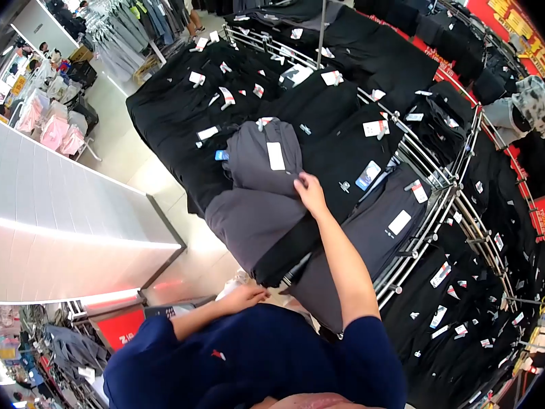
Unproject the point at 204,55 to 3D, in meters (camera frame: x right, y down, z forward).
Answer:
(-0.355, -0.789, 0.859)

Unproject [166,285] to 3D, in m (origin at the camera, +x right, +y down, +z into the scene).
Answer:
(-0.824, 0.639, 1.406)

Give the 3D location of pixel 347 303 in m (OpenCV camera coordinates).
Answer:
(0.161, 0.211, 0.391)

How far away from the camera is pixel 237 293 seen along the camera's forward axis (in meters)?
0.49

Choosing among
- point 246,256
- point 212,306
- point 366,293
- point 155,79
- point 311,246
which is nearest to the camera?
point 366,293

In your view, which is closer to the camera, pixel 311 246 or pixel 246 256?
pixel 246 256

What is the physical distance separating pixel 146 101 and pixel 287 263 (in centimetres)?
98.0

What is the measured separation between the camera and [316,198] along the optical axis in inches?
21.83

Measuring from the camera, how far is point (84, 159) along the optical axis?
5.486 feet

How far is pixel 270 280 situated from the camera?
0.60m

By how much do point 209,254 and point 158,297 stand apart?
607 millimetres

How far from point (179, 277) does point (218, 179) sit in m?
1.07

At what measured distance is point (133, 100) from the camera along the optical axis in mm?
809

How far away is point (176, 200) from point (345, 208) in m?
1.42

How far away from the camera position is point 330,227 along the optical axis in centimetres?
50.1

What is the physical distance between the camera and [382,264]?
0.69 metres

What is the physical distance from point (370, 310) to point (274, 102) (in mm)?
749

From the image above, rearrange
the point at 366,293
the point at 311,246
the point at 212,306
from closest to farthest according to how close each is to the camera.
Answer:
the point at 366,293
the point at 212,306
the point at 311,246

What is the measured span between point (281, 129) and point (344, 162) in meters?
0.25

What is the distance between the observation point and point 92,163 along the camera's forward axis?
1662 millimetres

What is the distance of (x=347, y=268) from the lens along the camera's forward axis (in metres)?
0.44

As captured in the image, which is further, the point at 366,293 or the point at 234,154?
the point at 234,154

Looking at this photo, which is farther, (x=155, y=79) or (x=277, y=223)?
(x=155, y=79)
